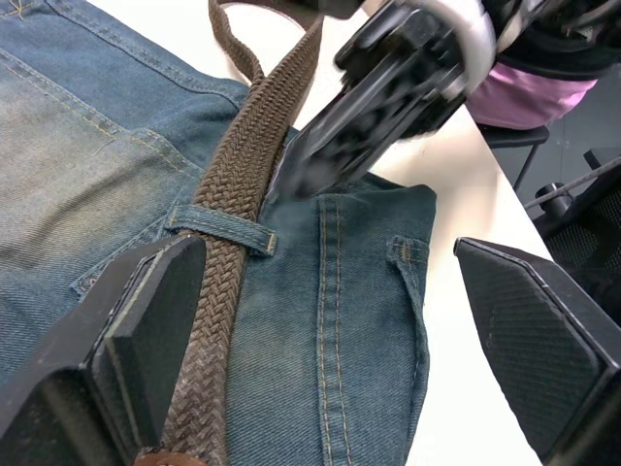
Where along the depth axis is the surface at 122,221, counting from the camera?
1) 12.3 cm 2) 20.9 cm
2)
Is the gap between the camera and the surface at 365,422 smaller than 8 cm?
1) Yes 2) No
2)
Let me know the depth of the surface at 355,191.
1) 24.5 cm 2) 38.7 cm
1)
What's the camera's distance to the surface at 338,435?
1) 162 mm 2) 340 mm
1)
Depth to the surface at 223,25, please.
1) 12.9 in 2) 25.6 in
1)
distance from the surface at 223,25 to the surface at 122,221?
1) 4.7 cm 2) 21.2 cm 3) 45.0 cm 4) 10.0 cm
2)
